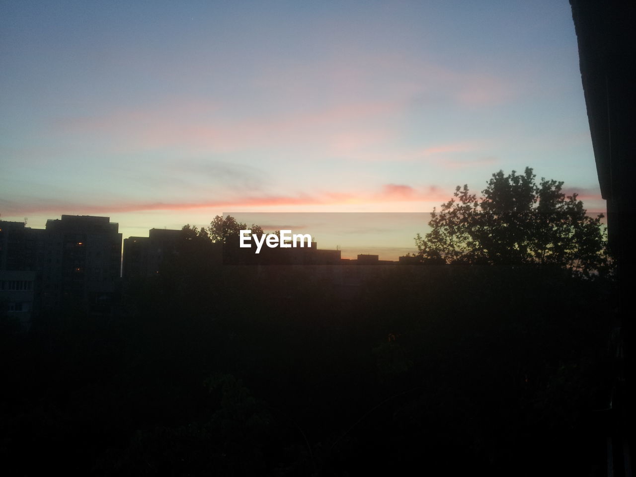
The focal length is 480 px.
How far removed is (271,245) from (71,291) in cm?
5374

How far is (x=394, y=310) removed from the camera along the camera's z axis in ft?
75.4

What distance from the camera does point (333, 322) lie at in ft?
82.7

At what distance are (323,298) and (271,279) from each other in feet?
14.4

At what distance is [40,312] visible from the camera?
2365 inches

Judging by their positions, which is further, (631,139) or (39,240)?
(39,240)

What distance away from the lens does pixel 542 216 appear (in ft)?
88.0

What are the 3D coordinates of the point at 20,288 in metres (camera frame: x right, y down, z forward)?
(-27.28, 4.62, 43.97)

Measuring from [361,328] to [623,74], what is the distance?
23088 millimetres

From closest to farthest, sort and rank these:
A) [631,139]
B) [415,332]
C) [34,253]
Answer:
[631,139], [415,332], [34,253]

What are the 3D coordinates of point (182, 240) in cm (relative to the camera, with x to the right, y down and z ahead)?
(-1015, 13, 3584)

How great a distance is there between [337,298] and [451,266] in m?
8.68

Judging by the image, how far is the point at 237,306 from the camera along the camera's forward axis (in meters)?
27.8

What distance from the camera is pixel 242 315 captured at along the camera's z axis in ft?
89.5

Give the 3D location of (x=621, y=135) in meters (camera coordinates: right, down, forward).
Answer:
(0.64, -0.22, 1.02)

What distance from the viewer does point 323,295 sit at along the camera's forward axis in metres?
26.6

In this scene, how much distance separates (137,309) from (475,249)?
23310 mm

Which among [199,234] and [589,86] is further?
[199,234]

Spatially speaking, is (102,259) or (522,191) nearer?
(522,191)

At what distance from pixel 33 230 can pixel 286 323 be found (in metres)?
66.2

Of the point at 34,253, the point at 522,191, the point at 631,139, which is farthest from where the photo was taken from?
the point at 34,253

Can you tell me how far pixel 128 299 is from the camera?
3769 cm

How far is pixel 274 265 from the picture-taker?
100 feet
